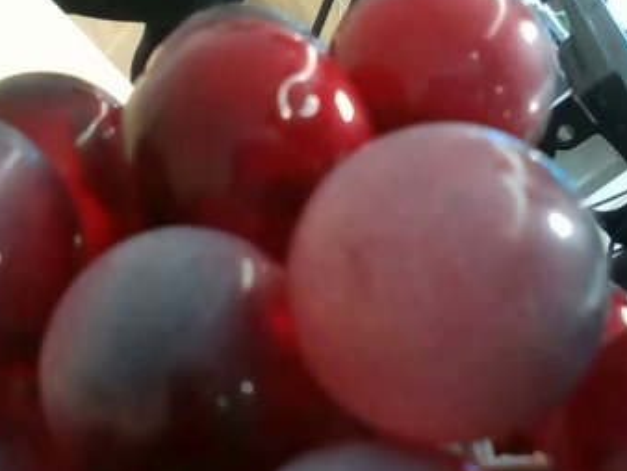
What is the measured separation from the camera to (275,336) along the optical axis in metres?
0.082

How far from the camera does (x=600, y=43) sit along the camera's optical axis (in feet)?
3.122

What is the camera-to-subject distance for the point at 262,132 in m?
0.091

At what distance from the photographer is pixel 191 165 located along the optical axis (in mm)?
93

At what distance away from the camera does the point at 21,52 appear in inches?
24.73

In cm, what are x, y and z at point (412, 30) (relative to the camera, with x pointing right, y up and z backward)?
(0.9, 1.8, -10.2)

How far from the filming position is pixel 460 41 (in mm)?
101

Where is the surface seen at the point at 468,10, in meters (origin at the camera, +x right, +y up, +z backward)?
(0.014, 0.020, -0.103)

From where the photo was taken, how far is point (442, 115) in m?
0.101

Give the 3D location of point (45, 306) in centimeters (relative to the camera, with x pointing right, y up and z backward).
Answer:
(-2.1, -0.6, -8.8)

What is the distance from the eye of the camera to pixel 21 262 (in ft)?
0.279

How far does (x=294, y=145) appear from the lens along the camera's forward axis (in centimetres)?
9.1
